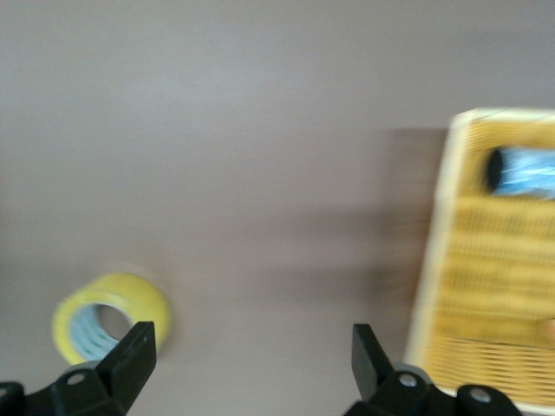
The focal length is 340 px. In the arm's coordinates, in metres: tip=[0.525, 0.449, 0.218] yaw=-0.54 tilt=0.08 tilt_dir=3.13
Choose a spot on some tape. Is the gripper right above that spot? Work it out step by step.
Tape: pixel (81, 340)
Going straight down, the gripper lands at: (281, 231)
Offset right in the picture ≈ -0.223 m
Offset up in the picture ≈ -0.114 m
Picture right, in the arm's axes = (cos(yaw), sin(yaw)) = (cos(-0.54), sin(-0.54)) = (0.858, -0.514)
Picture up, in the arm's axes = (-sin(yaw), cos(yaw)) = (0.514, 0.858)
Move = offset right · picture right + offset up · picture up = -0.223 · (0.858, -0.514) + (-0.114) · (0.514, 0.858) = (-0.250, 0.017) m
New position = tip + move = (0.525, 0.449) + (-0.250, 0.017) = (0.275, 0.466) m
Length of the move = √((-0.250)² + 0.017²) = 0.251 m
Lined up (within 0.02 m)? 0.251 ≥ 0.02, so no
